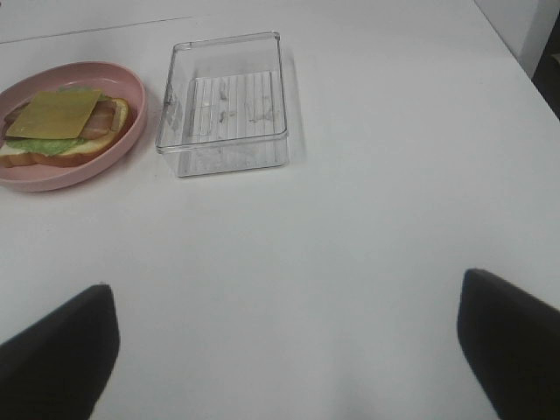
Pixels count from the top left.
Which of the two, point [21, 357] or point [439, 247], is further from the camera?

point [439, 247]

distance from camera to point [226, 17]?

66.3 centimeters

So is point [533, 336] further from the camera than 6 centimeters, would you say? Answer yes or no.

yes

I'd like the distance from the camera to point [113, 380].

33.7 centimeters

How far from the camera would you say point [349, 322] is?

34.4 centimeters

